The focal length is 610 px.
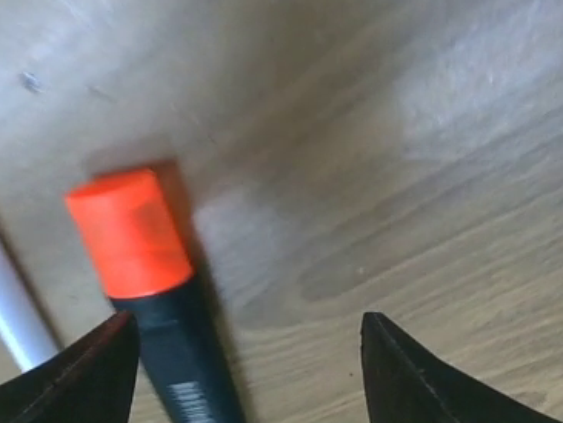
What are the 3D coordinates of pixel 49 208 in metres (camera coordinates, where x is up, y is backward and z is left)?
(0.001, -0.180, 0.069)

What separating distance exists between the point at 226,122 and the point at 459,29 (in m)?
0.064

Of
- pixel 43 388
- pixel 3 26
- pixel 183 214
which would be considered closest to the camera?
pixel 43 388

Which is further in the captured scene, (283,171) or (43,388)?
(283,171)

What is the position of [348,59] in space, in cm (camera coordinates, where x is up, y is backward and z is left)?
(3.9, -15.8, -1.7)

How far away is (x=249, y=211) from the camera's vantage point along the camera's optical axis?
0.581 feet

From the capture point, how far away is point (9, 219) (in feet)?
0.596

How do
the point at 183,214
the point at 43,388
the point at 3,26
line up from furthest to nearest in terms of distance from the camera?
the point at 183,214
the point at 3,26
the point at 43,388

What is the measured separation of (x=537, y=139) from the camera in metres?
0.165

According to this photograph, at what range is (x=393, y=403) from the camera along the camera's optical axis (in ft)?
0.353

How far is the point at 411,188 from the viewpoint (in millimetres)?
172

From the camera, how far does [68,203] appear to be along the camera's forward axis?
16.4 cm

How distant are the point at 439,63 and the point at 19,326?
0.147 m

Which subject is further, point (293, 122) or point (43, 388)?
point (293, 122)

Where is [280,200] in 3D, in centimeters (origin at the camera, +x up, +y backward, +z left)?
(0.3, -17.5, 0.0)

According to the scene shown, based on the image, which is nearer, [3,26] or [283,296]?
[3,26]

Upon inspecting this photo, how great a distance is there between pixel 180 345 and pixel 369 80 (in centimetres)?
9.3

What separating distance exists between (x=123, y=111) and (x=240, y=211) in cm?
4.3

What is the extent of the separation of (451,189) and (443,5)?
49 mm

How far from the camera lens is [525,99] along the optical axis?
160mm

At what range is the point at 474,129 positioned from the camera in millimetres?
164

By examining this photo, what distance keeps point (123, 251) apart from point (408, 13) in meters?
0.096

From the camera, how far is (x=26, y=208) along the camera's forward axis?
180 mm
